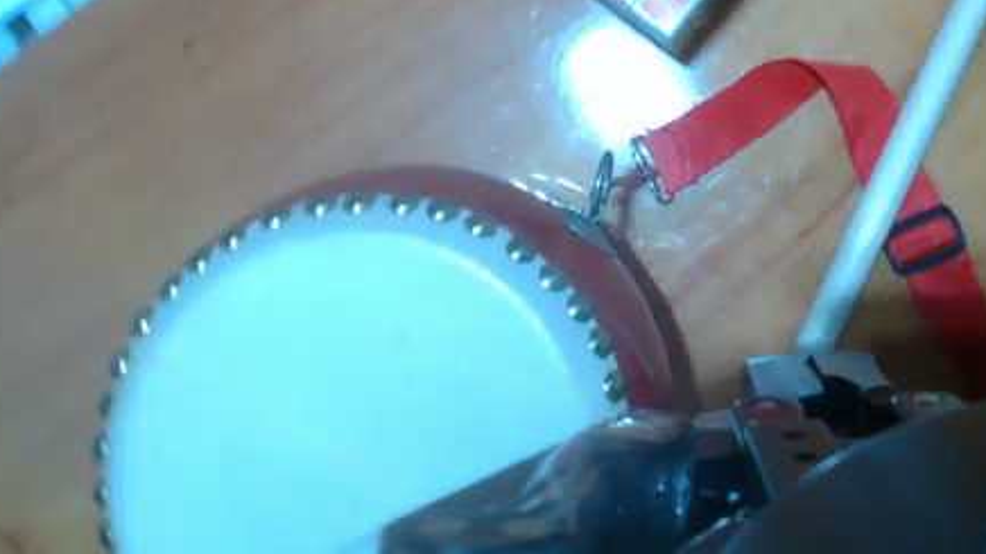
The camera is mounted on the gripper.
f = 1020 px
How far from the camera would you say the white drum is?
0.298 m.

